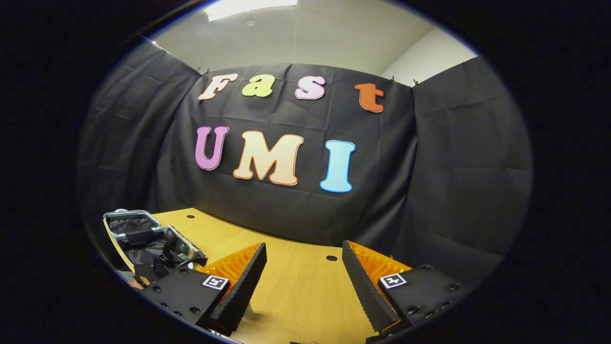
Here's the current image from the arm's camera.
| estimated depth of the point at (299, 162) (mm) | 815 |
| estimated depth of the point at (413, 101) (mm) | 782 |
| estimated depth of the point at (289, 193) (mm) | 811 |
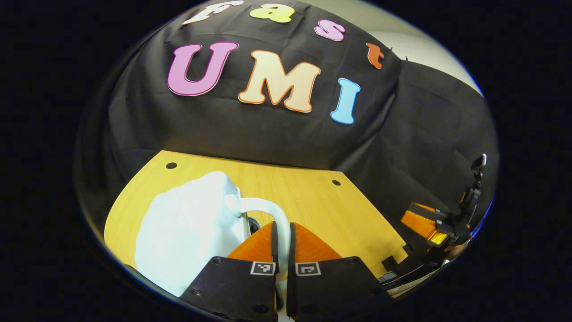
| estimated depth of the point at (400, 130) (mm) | 691 |
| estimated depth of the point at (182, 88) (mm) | 389 |
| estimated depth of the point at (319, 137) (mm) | 707 |
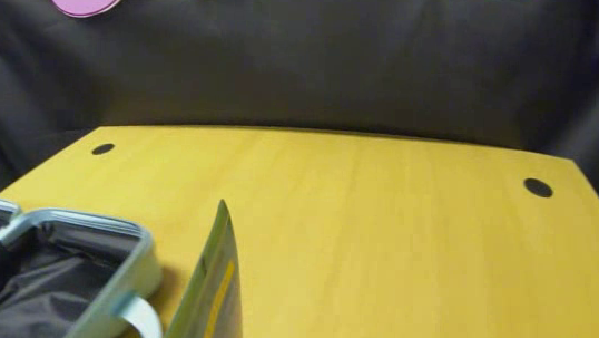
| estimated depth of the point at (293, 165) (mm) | 603 |
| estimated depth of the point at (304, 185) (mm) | 546 |
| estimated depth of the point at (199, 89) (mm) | 704 |
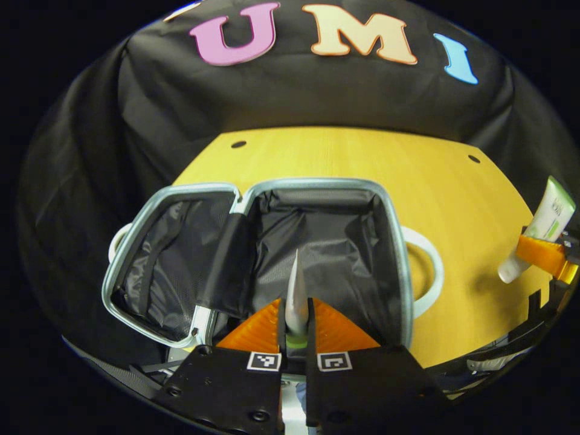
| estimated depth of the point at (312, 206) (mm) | 314 |
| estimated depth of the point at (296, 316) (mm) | 100 |
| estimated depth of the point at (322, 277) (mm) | 248 |
